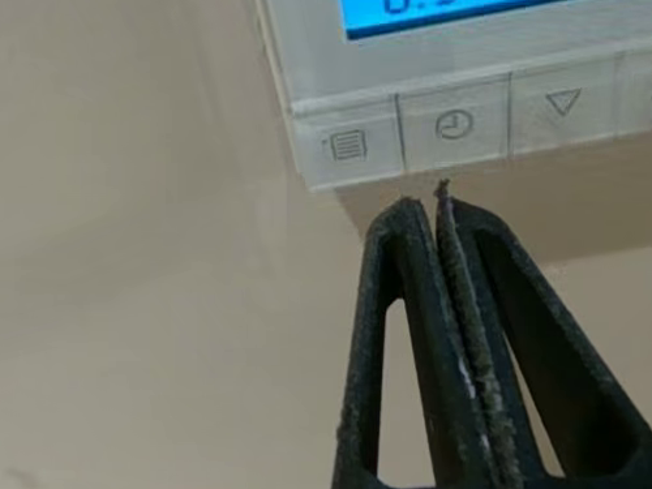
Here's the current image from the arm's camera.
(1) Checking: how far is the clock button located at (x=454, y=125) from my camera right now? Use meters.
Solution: 0.118 meters.
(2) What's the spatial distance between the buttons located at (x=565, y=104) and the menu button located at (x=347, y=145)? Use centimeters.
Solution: 3.1 centimeters.
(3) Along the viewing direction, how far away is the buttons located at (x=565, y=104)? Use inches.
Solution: 4.6 inches.
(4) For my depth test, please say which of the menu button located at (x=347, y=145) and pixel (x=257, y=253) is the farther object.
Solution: Pixel (x=257, y=253).
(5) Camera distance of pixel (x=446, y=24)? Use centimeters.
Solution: 10.8 centimeters.
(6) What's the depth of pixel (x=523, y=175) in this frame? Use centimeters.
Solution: 16.8 centimeters.
